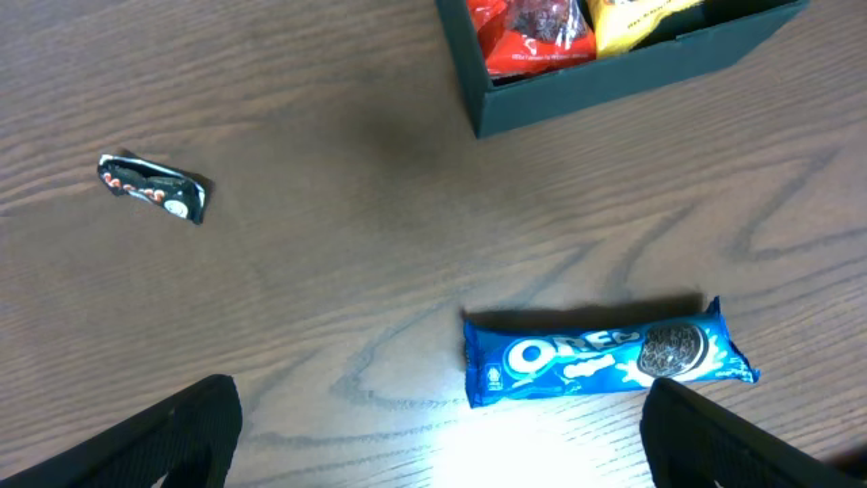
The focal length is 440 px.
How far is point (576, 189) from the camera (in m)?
0.329
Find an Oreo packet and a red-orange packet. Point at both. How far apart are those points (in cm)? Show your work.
Oreo packet: pixel (583, 361), depth ≈ 27.6 cm
Red-orange packet: pixel (537, 39), depth ≈ 28.2 cm
Difference across the image ≈ 20.6 cm
Depth difference = 28.2 − 27.6 = 0.6 cm
Distance = √(difference across the image² + depth difference²) = √(20.6² + 0.6²) = 20.6 cm
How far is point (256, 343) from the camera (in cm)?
32.5
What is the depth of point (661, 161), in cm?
32.8
